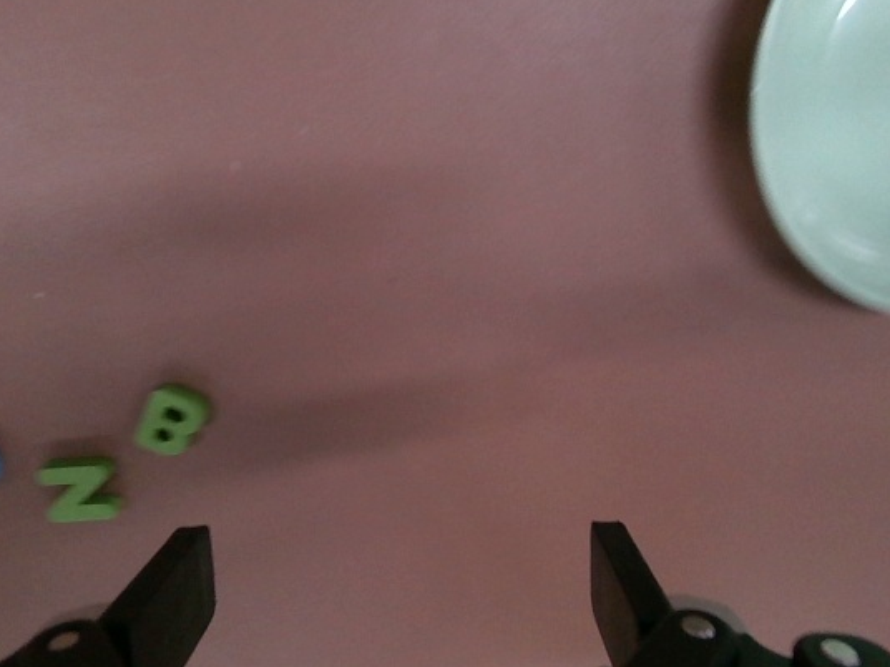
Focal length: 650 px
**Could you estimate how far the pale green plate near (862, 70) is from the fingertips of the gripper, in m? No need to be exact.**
Around 0.26 m to the pale green plate near (862, 70).

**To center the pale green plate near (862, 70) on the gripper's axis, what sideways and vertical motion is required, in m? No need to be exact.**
The in-plane displacement from the gripper axis to the pale green plate near (862, 70) amounts to 0.18 m right and 0.14 m up.

